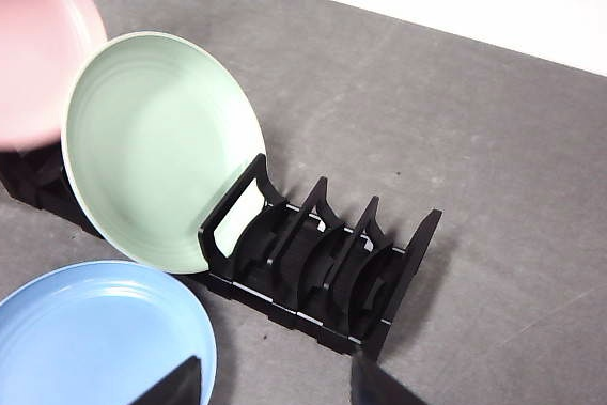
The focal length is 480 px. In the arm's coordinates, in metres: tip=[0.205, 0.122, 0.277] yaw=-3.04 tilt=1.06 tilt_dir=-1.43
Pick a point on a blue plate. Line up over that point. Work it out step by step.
Blue plate: pixel (88, 336)
Spot straight below the gripper: below the image
Error right in the image ~ -0.167 m
Error up in the image ~ 0.147 m
Image right, in the arm's axes = (cos(yaw), sin(yaw)) = (cos(-3.04), sin(-3.04)) = (-0.995, -0.101)
Image up, in the arm's axes = (-sin(yaw), cos(yaw)) = (0.101, -0.995)
Move = error right * image right + error up * image up = -0.167 * (-0.995, -0.101) + 0.147 * (0.101, -0.995) = (0.181, -0.129) m
Target = tip + move = (0.205, 0.122) + (0.181, -0.129) = (0.386, -0.007) m
Length of the move = sqrt(0.181**2 + (-0.129)**2) = 0.222 m
Lined up already (within 0.02 m)? 0.222 >= 0.02, so no
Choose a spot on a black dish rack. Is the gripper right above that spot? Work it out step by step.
Black dish rack: pixel (330, 280)
Spot straight below the gripper: below the image
Error right in the image ~ 0.032 m
Error up in the image ~ 0.153 m
Image right, in the arm's axes = (cos(yaw), sin(yaw)) = (cos(-3.04), sin(-3.04)) = (-0.995, -0.101)
Image up, in the arm's axes = (-sin(yaw), cos(yaw)) = (0.101, -0.995)
Move = error right * image right + error up * image up = 0.032 * (-0.995, -0.101) + 0.153 * (0.101, -0.995) = (-0.016, -0.155) m
Target = tip + move = (0.205, 0.122) + (-0.016, -0.155) = (0.189, -0.033) m
Length of the move = sqrt((-0.016)**2 + (-0.155)**2) = 0.156 m
Lined up (within 0.02 m)? 0.156 >= 0.02, so no
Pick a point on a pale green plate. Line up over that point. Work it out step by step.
Pale green plate: pixel (161, 128)
Spot straight below the gripper: below the image
Error right in the image ~ -0.108 m
Error up in the image ~ 0.302 m
Image right, in the arm's axes = (cos(yaw), sin(yaw)) = (cos(-3.04), sin(-3.04)) = (-0.995, -0.101)
Image up, in the arm's axes = (-sin(yaw), cos(yaw)) = (0.101, -0.995)
Move = error right * image right + error up * image up = -0.108 * (-0.995, -0.101) + 0.302 * (0.101, -0.995) = (0.138, -0.290) m
Target = tip + move = (0.205, 0.122) + (0.138, -0.290) = (0.343, -0.168) m
Length of the move = sqrt(0.138**2 + (-0.290)**2) = 0.321 m
Lined up already (within 0.02 m)? 0.321 >= 0.02, so no
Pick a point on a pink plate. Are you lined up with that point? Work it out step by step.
Pink plate: pixel (4, 59)
Spot straight below the gripper: below the image
Error right in the image ~ -0.249 m
Error up in the image ~ 0.355 m
Image right, in the arm's axes = (cos(yaw), sin(yaw)) = (cos(-3.04), sin(-3.04)) = (-0.995, -0.101)
Image up, in the arm's axes = (-sin(yaw), cos(yaw)) = (0.101, -0.995)
Move = error right * image right + error up * image up = -0.249 * (-0.995, -0.101) + 0.355 * (0.101, -0.995) = (0.284, -0.328) m
Target = tip + move = (0.205, 0.122) + (0.284, -0.328) = (0.489, -0.206) m
Length of the move = sqrt(0.284**2 + (-0.328)**2) = 0.434 m
Lined up (within 0.02 m)? 0.434 >= 0.02, so no
